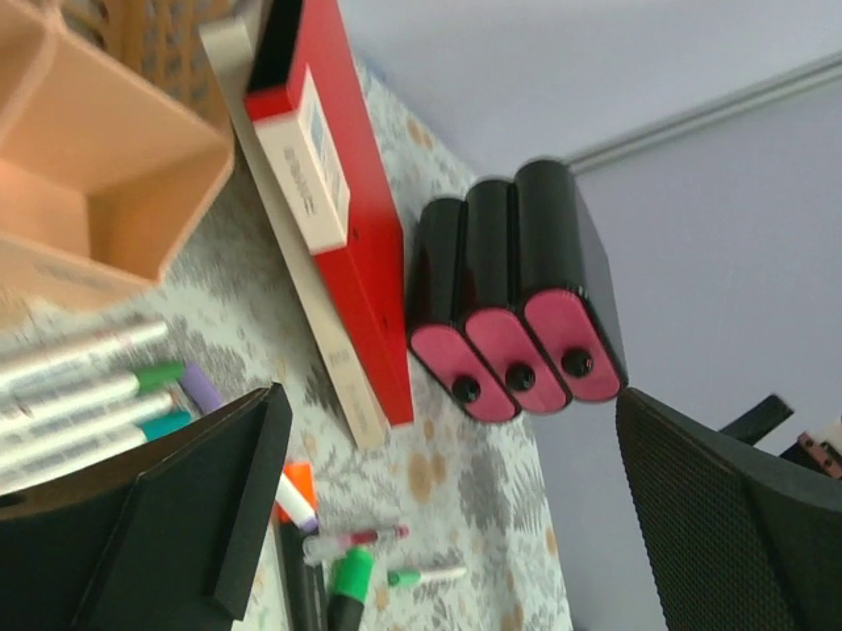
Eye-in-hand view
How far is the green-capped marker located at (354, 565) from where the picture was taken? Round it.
0.38 m
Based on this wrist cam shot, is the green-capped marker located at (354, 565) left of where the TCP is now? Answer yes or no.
yes
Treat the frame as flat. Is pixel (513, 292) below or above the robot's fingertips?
above
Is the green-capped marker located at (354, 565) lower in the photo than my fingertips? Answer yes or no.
yes
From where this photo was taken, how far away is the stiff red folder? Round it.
0.26 m
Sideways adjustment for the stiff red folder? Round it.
left by 0.07 m
